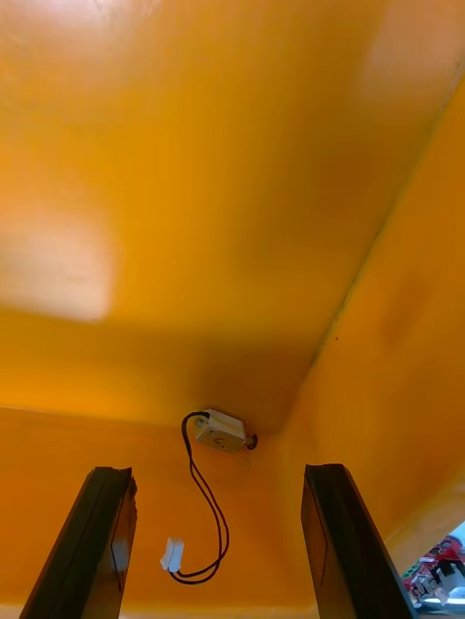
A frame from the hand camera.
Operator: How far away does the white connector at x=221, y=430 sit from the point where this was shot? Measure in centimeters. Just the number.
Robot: 15.8
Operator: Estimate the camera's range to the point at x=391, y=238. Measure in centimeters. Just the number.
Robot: 12.0
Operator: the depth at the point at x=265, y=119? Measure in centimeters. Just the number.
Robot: 10.2
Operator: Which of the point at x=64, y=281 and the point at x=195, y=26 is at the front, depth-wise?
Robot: point at x=195, y=26
